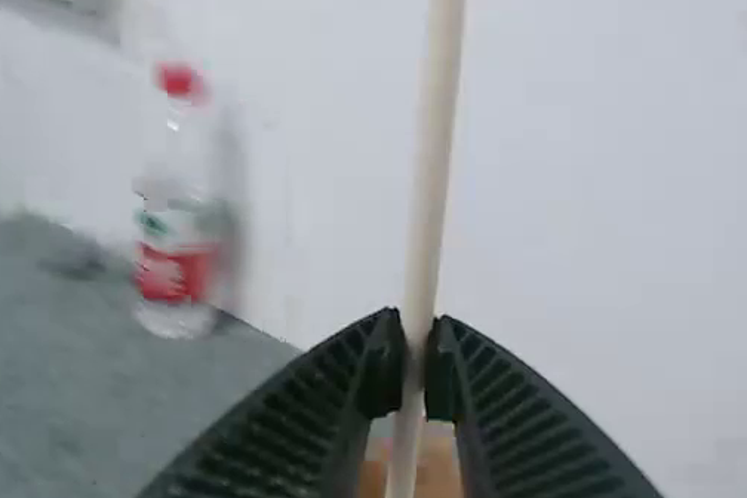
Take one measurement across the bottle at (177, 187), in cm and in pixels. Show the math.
Actual size ≈ 24.6 cm
Edges: (175, 337), (179, 64)
Apparent size = √((179 - 175)² + (337 - 64)²) = 273 px
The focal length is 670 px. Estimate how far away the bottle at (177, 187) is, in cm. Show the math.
Distance = focal length × actual size / apparent size = 670 × 24.6 / 273 = 60.4 cm
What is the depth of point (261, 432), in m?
0.091
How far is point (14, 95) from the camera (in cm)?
73.7
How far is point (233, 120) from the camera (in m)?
0.623
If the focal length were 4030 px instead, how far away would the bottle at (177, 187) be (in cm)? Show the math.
Distance = focal length × actual size / apparent size = 4030 × 24.6 / 273 = 363.1 cm
